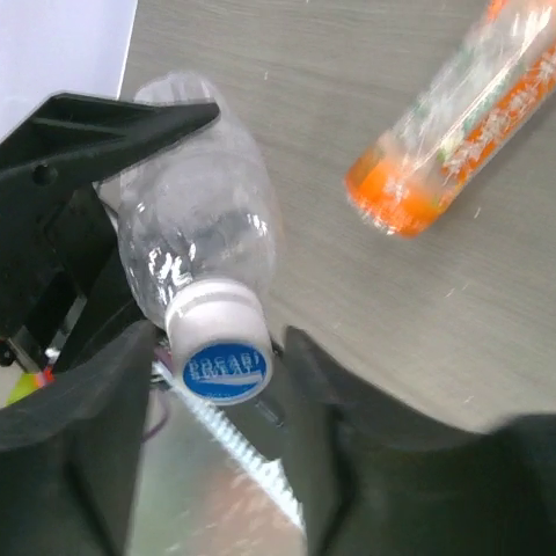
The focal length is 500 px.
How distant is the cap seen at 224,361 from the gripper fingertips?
0.4 inches
